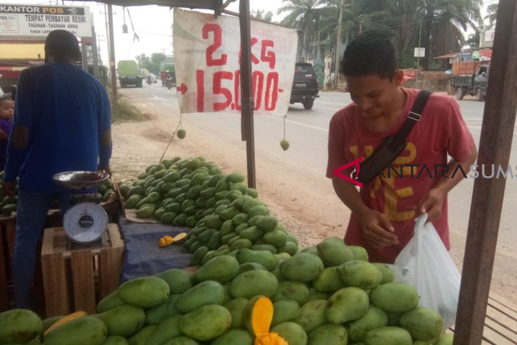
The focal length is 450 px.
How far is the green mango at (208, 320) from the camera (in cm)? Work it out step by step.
Edges: (182, 334), (230, 312)
Real size ≈ 14.3 cm
Size in the image = √((230 − 182)² + (334 − 312)²) = 53 px
Distance = focal length × real size / size in the image = 450 × 14.3 / 53 = 121.4 cm
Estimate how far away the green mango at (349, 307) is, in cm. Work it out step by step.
Edges: (326, 305), (369, 305)
Real size ≈ 12.5 cm
Size in the image = 369 − 326 = 43 px
Distance = focal length × real size / size in the image = 450 × 12.5 / 43 = 130.8 cm
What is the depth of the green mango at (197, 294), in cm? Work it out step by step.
Edges: (175, 302), (224, 289)
Real size ≈ 14.9 cm
Size in the image = √((224 − 175)² + (302 − 289)²) = 51 px
Distance = focal length × real size / size in the image = 450 × 14.9 / 51 = 131.5 cm
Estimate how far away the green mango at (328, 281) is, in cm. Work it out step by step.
Edges: (313, 284), (344, 284)
Real size ≈ 9.8 cm
Size in the image = 344 − 313 = 31 px
Distance = focal length × real size / size in the image = 450 × 9.8 / 31 = 142.3 cm
